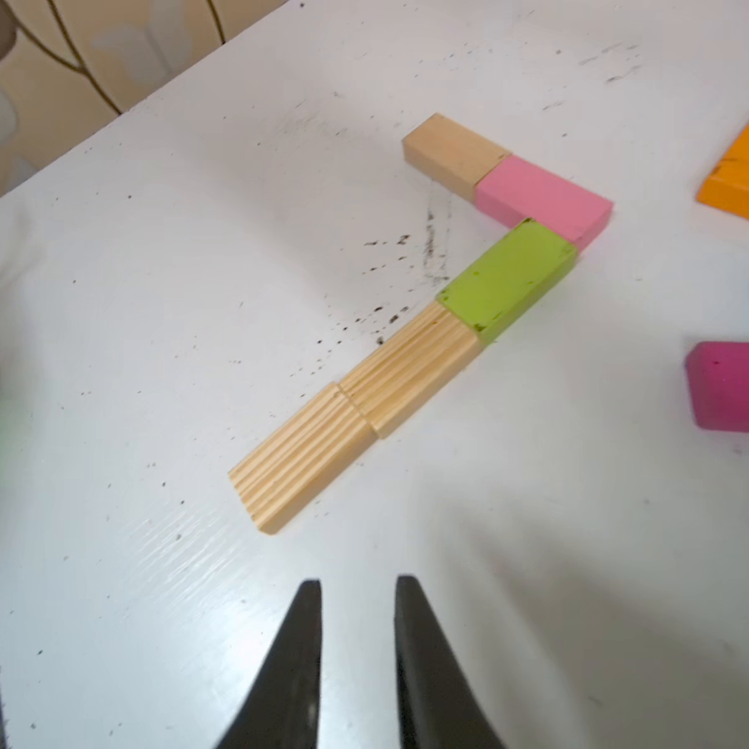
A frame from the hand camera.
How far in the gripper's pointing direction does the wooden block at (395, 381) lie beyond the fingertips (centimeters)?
Approx. 10.2 cm.
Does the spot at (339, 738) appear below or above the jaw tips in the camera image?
Below.
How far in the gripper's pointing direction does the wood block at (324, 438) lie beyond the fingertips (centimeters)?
Approx. 8.7 cm.
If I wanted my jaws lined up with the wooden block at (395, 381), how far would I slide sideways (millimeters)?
Right: 18 mm.
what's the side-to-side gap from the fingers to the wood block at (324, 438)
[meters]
Left: 0.012 m.
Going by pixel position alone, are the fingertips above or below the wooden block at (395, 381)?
Below.
